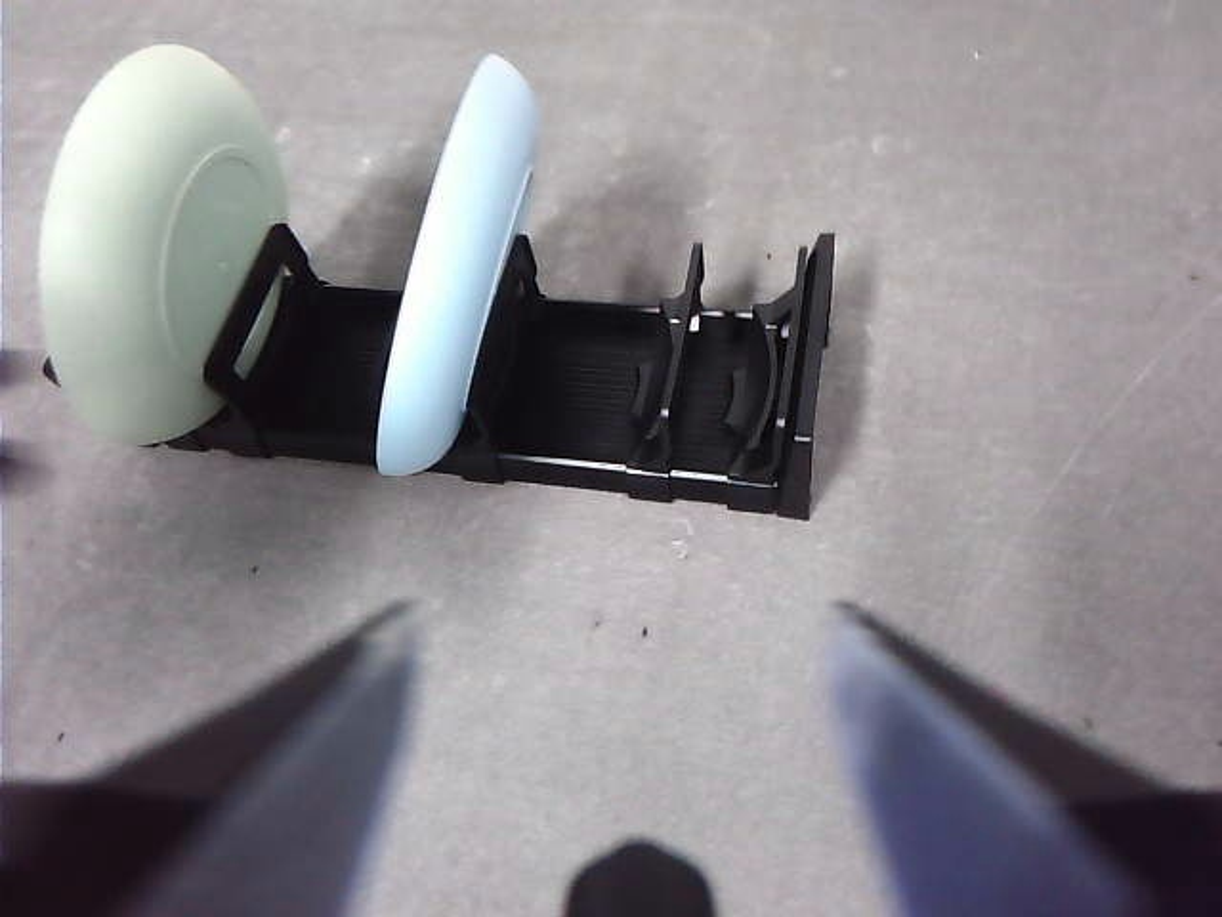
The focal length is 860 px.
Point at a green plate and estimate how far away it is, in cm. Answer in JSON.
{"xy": [165, 239], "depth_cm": 38.2}
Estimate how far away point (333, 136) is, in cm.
63.3
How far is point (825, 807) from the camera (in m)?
0.372
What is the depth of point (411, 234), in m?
0.574
